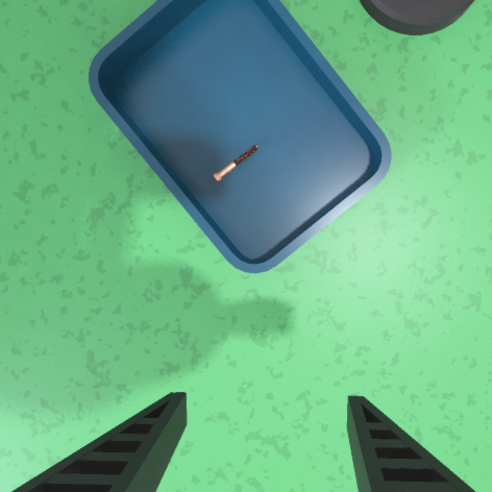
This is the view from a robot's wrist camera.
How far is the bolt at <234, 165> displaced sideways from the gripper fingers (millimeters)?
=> Roughly 36 millimeters to the left.
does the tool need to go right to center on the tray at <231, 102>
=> nope
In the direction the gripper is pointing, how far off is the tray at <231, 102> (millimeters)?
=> Around 190 millimeters to go.
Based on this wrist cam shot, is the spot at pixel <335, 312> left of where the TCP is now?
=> nope
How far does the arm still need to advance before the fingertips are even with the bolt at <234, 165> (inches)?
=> Looks like 7.1 inches.
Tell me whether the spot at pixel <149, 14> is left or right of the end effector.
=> Left, that's it.
